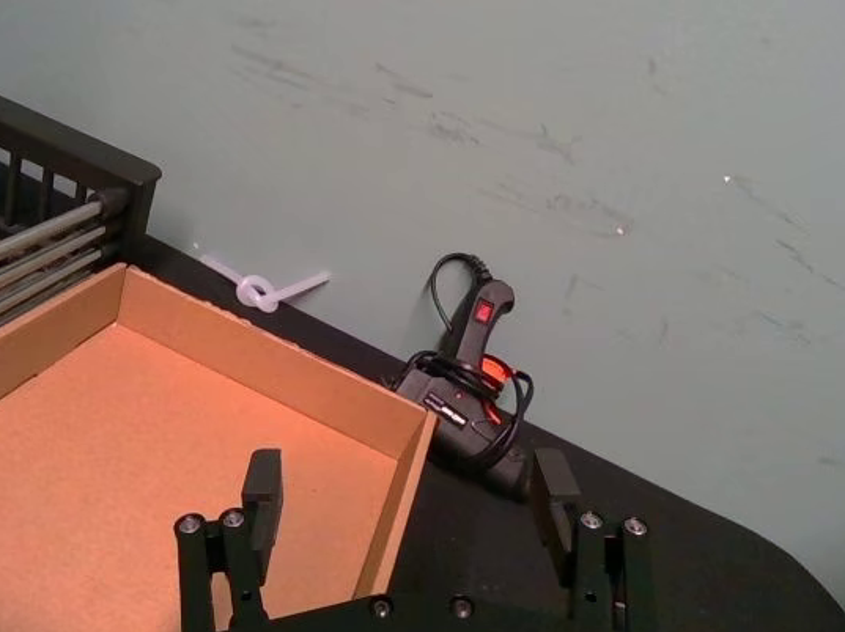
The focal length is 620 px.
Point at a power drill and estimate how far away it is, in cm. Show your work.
Pixel: (457, 382)
Edge pixels: (461, 470), (468, 255)
Span in pixels = √((468 − 461)² + (470 − 255)²) = 215 px
Physical span ≈ 13.4 cm
Depth = focal length × physical span ÷ span in pixels = 620 × 13.4 ÷ 215 = 38.6 cm
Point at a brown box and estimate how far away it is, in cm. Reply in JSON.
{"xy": [44, 458], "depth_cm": 27.4}
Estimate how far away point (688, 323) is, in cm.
37.7
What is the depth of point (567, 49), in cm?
34.2
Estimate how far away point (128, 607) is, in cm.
23.2
